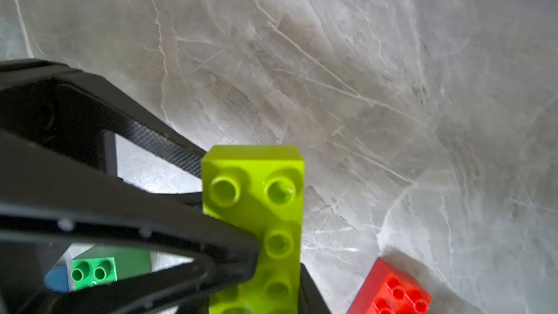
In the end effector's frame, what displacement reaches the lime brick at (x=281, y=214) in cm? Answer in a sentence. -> Move 0.8 centimetres to the right, 3.7 centimetres up and 0.6 centimetres back.
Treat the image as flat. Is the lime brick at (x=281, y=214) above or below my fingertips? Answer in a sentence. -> The lime brick at (x=281, y=214) appears above the fingertips in the image.
